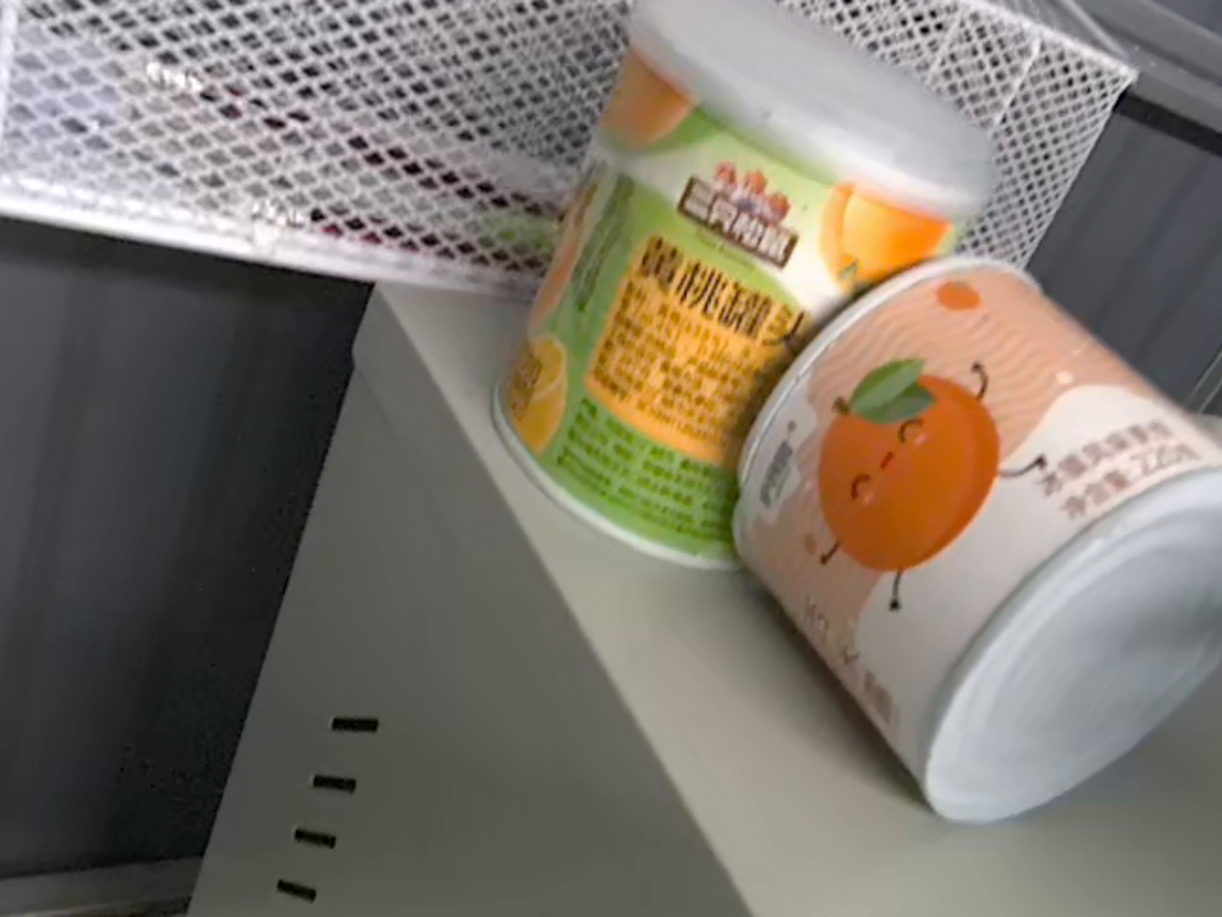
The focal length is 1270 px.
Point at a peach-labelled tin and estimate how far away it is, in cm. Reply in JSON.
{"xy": [1000, 527], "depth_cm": 19.6}
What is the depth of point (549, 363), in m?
0.26
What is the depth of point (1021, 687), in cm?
20.5
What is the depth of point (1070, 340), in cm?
21.5
